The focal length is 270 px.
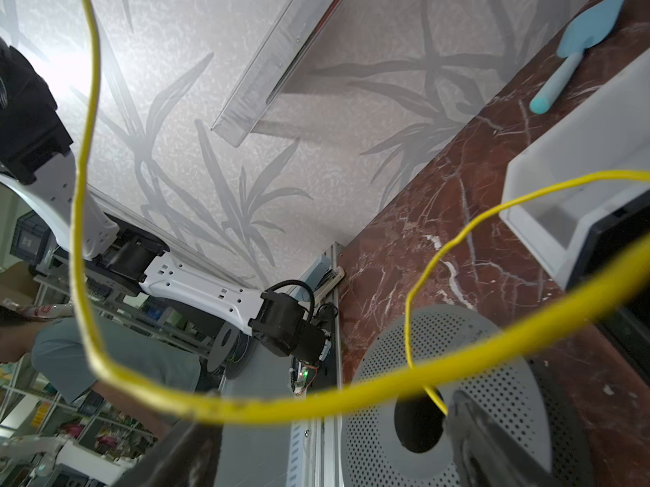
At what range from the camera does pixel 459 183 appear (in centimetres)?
47.6

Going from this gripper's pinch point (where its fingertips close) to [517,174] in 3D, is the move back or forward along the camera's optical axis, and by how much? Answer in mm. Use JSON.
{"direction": "forward", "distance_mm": 199}

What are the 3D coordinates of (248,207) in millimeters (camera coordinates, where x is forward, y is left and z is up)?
(742, 204, 90)

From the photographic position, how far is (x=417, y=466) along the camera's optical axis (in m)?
0.22

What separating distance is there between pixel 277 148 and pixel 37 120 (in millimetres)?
433

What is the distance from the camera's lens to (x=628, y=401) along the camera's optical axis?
0.621 feet

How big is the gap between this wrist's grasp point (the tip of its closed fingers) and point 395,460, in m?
0.19

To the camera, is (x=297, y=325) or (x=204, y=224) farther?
(x=204, y=224)

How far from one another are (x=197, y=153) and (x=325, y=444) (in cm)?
63.1

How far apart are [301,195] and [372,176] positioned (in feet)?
0.62

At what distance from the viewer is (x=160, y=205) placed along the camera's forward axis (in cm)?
74.2

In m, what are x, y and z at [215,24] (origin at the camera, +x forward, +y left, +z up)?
(0.543, 0.212, 0.399)

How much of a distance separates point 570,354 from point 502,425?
0.10 meters

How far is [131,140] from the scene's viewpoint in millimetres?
659

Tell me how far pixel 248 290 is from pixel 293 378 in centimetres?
21.8

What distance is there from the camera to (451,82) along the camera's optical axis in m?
0.58

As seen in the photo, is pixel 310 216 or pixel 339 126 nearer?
pixel 339 126

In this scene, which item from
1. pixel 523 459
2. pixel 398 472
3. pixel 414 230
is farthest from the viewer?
pixel 414 230

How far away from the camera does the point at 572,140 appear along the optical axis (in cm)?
27.0

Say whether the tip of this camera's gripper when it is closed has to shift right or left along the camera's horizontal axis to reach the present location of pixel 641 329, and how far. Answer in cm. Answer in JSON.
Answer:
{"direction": "right", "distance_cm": 20.3}

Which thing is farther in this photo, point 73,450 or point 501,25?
point 73,450

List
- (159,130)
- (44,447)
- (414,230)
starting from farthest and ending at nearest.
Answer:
(44,447) → (159,130) → (414,230)

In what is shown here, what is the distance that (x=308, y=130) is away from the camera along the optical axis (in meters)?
0.64

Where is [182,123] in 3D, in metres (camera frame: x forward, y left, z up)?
(0.638, 0.325, 0.257)

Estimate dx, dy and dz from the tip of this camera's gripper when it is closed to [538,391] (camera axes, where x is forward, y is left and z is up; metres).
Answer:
(0.084, -0.141, -0.042)

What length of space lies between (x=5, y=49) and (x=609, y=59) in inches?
26.47

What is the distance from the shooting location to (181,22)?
0.54 meters
